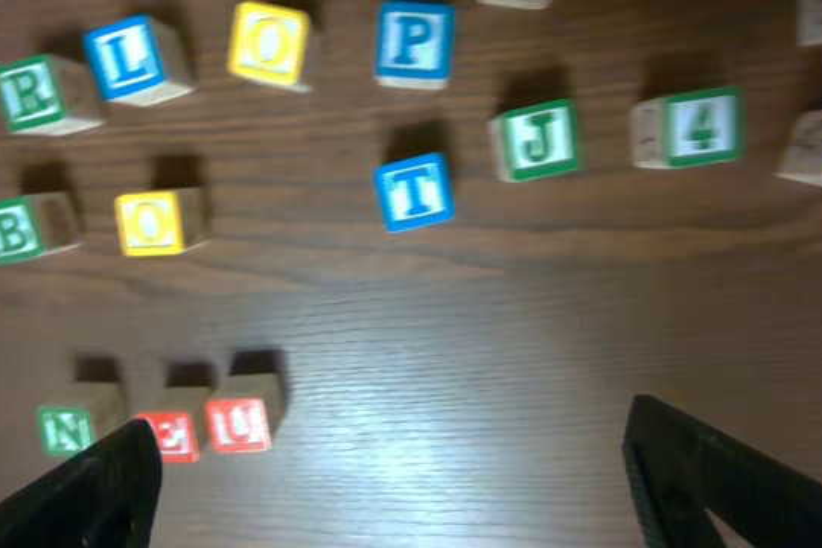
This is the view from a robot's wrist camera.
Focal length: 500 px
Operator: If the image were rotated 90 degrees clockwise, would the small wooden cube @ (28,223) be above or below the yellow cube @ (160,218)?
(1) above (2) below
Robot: 1
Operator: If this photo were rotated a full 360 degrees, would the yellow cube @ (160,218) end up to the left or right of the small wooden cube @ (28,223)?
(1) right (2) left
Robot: 1
